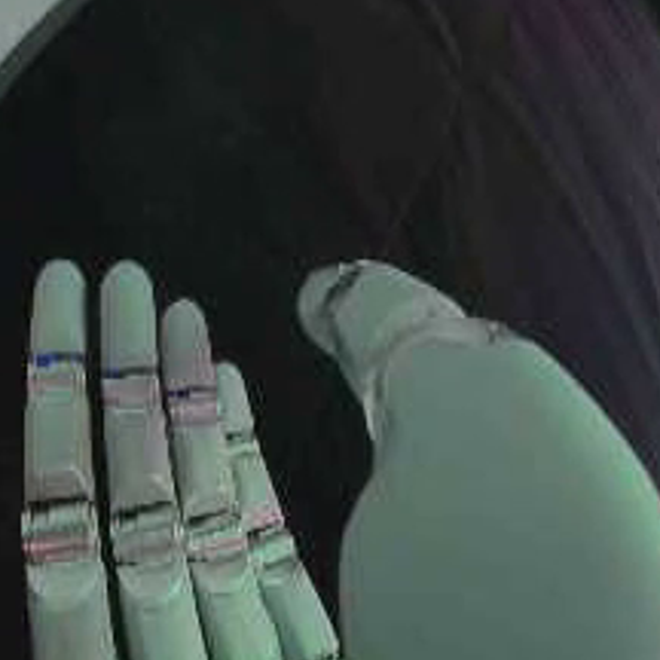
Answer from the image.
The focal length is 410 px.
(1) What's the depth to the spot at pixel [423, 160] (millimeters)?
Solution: 785
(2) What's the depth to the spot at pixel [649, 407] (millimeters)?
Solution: 952
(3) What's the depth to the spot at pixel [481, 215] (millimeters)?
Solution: 817
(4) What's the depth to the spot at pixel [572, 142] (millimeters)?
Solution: 1003
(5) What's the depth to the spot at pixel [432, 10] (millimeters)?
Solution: 876
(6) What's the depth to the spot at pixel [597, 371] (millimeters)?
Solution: 881
